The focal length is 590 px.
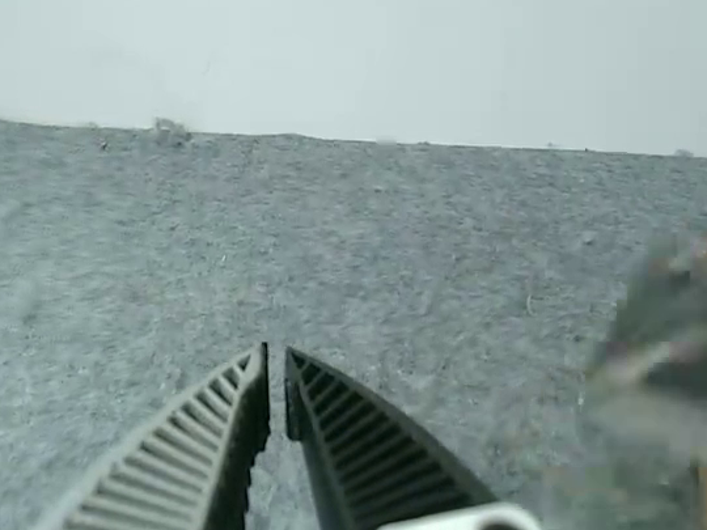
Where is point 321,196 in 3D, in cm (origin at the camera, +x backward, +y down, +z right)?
(-36.6, -4.2, -2.0)

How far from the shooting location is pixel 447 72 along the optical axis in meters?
0.42

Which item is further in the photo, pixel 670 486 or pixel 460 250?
pixel 460 250

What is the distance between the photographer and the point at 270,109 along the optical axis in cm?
44.8

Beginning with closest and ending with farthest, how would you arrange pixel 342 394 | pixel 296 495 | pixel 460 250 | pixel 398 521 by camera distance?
pixel 398 521 → pixel 342 394 → pixel 296 495 → pixel 460 250

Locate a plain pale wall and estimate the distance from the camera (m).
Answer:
(334, 22), 0.407 m

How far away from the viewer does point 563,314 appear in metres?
0.30

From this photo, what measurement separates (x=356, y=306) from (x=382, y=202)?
0.09 meters

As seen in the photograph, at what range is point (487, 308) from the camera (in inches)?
11.95

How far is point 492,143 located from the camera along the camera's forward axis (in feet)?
1.46

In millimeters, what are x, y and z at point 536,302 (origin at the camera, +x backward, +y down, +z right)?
(-307, 19, 94)

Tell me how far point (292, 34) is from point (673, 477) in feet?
1.14

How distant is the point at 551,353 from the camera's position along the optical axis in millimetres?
284

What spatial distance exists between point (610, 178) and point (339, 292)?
8.06 inches

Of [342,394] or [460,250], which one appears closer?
[342,394]

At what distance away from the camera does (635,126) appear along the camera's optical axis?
428mm

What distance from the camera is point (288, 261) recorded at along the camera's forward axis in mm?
325

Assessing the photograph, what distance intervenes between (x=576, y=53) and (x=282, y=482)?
13.21 inches
